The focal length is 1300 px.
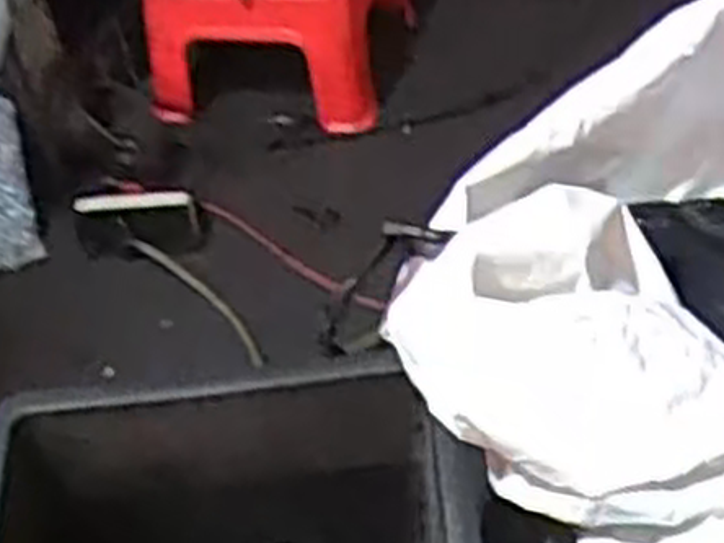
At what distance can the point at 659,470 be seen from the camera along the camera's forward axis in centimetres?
61.0

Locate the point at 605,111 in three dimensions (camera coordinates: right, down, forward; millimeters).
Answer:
(141, -92, 750)

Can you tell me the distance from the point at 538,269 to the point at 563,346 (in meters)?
0.068

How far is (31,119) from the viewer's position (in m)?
1.239

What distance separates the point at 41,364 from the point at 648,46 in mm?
655

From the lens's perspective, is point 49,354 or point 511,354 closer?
point 511,354

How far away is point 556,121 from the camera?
74.6 cm

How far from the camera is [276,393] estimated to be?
734 mm

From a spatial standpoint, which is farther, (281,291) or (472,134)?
(472,134)

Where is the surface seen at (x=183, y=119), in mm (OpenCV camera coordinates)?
(-185, -157, 1348)

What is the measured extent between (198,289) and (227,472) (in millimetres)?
384

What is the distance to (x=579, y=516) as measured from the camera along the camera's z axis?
0.629m

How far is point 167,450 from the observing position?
0.769 meters

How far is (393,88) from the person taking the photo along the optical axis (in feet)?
4.413

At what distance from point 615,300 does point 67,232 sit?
2.299ft

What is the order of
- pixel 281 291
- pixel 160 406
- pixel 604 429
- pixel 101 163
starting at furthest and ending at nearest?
pixel 101 163, pixel 281 291, pixel 160 406, pixel 604 429

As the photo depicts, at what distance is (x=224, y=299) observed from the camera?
1.142 metres

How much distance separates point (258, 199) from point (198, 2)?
0.210 m

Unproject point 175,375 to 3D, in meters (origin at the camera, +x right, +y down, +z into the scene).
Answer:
(-0.158, 0.088, 1.101)

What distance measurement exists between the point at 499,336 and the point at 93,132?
72.5 centimetres

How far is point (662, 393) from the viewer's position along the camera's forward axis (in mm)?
628

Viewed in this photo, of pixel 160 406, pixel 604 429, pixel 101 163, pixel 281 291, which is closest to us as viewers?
pixel 604 429

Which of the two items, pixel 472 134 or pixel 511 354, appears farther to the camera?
pixel 472 134
